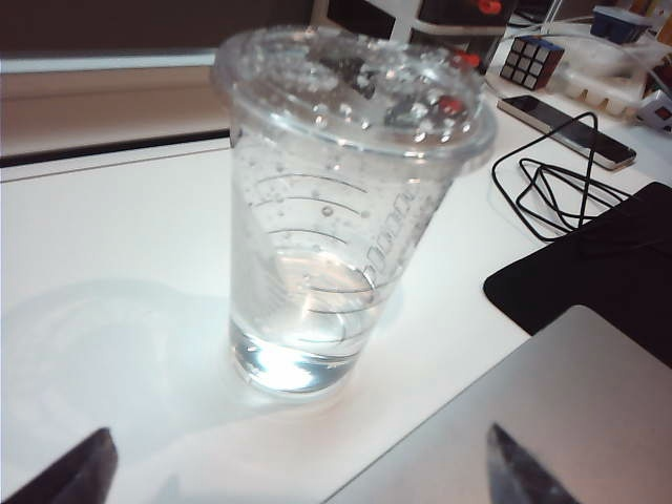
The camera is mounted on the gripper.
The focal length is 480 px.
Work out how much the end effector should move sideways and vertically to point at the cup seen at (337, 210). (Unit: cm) Right 0.6 cm, up 1.9 cm
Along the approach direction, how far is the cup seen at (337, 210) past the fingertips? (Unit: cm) 7.1 cm
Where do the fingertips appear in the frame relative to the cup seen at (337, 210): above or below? Below
